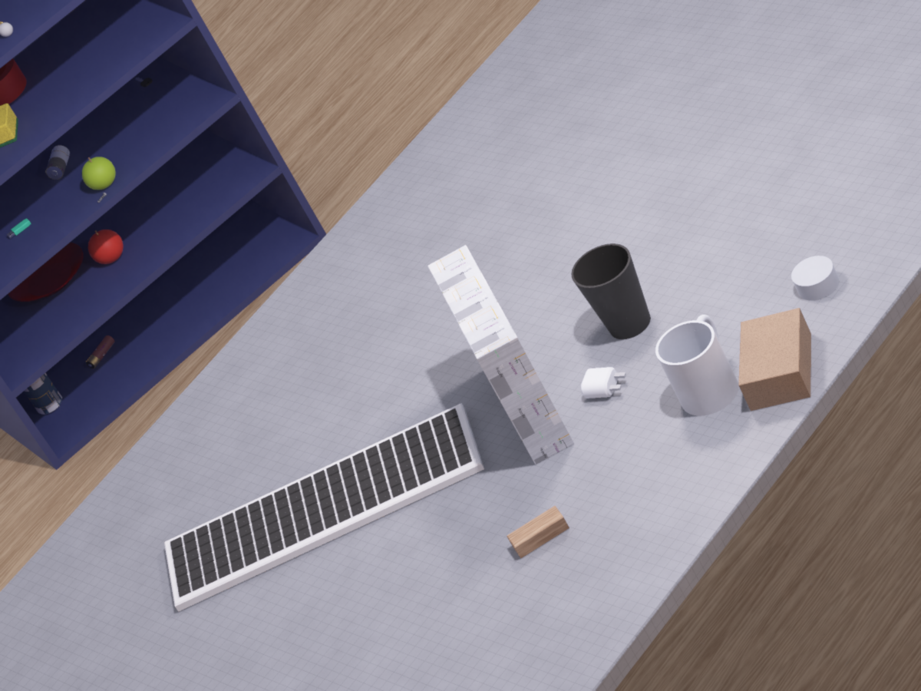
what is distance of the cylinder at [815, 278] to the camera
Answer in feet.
Around 11.6 feet.

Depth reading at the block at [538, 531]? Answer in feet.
Looks like 11.2 feet.

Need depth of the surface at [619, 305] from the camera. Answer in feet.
That's 11.8 feet.

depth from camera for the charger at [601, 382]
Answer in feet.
Approximately 11.7 feet.

